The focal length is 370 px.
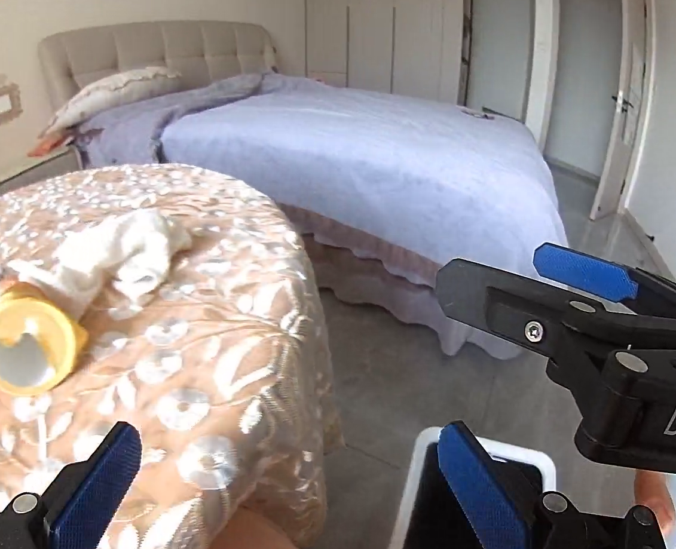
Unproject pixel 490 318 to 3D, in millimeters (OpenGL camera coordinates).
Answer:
(42, -11, -95)

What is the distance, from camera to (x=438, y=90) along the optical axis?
9.617 ft

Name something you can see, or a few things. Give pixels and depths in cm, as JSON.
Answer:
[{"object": "crumpled white tissue", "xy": [124, 253], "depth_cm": 22.4}, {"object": "round table", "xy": [226, 358], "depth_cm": 17.4}, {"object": "trash bin", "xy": [410, 523], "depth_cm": 32.8}, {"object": "yellow cup", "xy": [27, 345], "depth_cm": 13.4}]

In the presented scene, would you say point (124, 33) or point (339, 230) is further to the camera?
point (124, 33)

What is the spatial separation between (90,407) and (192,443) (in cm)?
6.2

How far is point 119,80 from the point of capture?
1266 mm

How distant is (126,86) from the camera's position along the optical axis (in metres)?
1.292

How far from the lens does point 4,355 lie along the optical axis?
12.3cm

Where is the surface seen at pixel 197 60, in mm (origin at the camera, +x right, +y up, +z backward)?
(-846, 1451, -1999)

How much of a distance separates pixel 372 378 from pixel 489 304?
2.684 feet

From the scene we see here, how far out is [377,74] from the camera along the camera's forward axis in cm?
308.8

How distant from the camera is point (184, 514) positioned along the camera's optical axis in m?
0.102

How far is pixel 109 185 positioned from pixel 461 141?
91.4cm

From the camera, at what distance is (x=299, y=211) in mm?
991

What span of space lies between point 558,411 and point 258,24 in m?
3.191

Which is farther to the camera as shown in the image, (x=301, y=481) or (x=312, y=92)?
(x=312, y=92)

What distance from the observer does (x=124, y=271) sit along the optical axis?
0.222 meters
